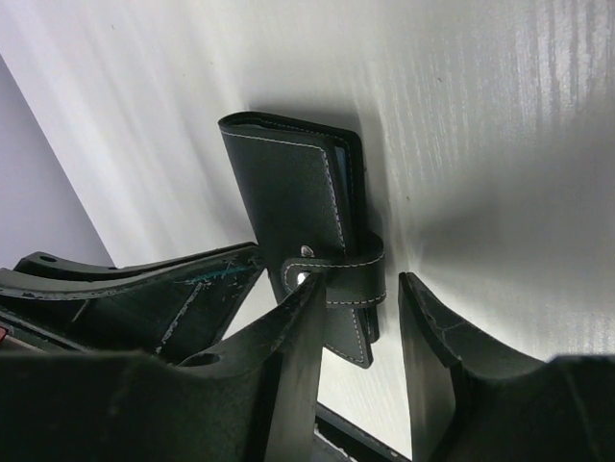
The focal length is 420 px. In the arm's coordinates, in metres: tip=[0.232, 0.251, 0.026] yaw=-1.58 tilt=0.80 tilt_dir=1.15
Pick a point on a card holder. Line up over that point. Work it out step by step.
Card holder: pixel (297, 161)
Where the gripper would land: (379, 266)
Gap right in the image ≈ -0.035 m
Gap up in the image ≈ 0.034 m
Image right, in the arm's axes = (cos(yaw), sin(yaw)) = (cos(-1.58), sin(-1.58)) = (-0.009, -1.000)
Image up, in the arm's axes = (-sin(yaw), cos(yaw)) = (1.000, -0.009)
Move = gap right × image right + gap up × image up = -0.035 × (-0.009, -1.000) + 0.034 × (1.000, -0.009) = (0.034, 0.035) m
New position = tip + move = (0.232, 0.251) + (0.034, 0.035) = (0.266, 0.286) m
Length of the move = √(0.034² + 0.035²) = 0.049 m
Lined up before the move (within 0.02 m)? 0.049 ≥ 0.02, so no
